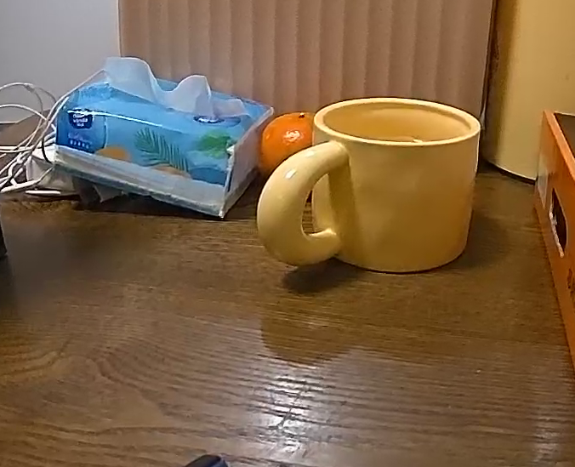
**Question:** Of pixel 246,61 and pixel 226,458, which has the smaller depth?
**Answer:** It's pixel 226,458.

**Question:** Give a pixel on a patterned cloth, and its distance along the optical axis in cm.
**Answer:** I'd need a view that shows the patterned cloth, and this one doesn't.

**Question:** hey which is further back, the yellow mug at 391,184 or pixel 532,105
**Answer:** Pixel 532,105 is the more distant one.

